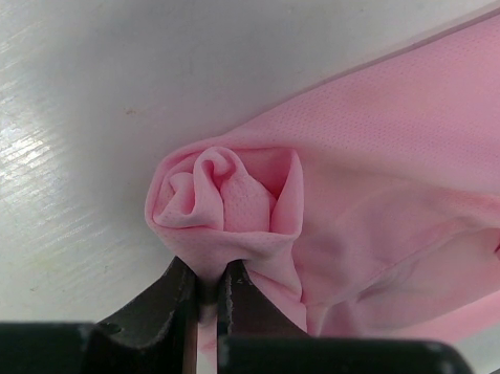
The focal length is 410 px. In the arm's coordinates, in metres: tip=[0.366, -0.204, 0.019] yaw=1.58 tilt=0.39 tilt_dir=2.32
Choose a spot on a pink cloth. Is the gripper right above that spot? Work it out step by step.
Pink cloth: pixel (395, 197)
Spot straight below the gripper: (207, 238)
Error right in the picture ≈ 0.076 m
Error up in the picture ≈ 0.009 m
Picture right, in the arm's axes = (cos(yaw), sin(yaw)) = (cos(1.58), sin(1.58)) = (-0.009, 1.000)
Picture up, in the arm's axes = (-sin(yaw), cos(yaw)) = (-1.000, -0.009)
Move = error right × picture right + error up × picture up = 0.076 × (-0.009, 1.000) + 0.009 × (-1.000, -0.009) = (-0.010, 0.076) m
Goal = tip + move = (0.366, -0.204) + (-0.010, 0.076) = (0.356, -0.128) m
Distance to move = √((-0.010)² + 0.076²) = 0.077 m
Lined up (within 0.02 m)? 0.077 ≥ 0.02, so no
